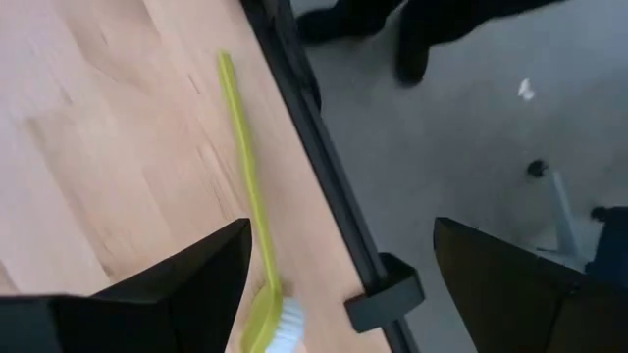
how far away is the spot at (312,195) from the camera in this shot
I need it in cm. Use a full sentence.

Measured from the camera, the spot at (312,195) is 23.0 cm away.

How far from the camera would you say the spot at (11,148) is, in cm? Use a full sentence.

Seen from the camera, the spot at (11,148) lies at a depth of 18.9 cm.

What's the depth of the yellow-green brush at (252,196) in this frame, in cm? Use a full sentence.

The yellow-green brush at (252,196) lies at roughly 20.2 cm from the camera.

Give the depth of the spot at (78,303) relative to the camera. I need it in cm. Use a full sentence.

The distance between the lens and the spot at (78,303) is 3.9 cm.

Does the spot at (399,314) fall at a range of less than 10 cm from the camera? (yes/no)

No.

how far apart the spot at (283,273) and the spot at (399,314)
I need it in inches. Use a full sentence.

The 3D distance between the spot at (283,273) and the spot at (399,314) comes to 3.7 in.

